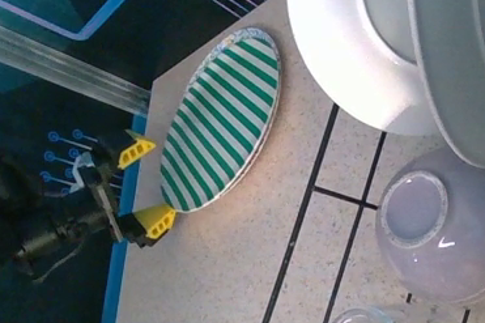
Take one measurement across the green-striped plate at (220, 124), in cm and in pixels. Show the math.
Real size: about 26.2 cm
Edge pixels: (183, 211), (262, 30)
Size in the image = sqrt((262 - 183)^2 + (211 - 30)^2) = 197 px
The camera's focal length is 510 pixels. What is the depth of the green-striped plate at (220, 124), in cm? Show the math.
Depth = focal length * real size / size in the image = 510 * 26.2 / 197 = 67.8 cm
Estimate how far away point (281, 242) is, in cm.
56.0
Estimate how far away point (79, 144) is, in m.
0.903
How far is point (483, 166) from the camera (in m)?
0.291
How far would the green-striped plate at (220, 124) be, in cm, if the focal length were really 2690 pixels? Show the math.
Depth = focal length * real size / size in the image = 2690 * 26.2 / 197 = 357.8 cm
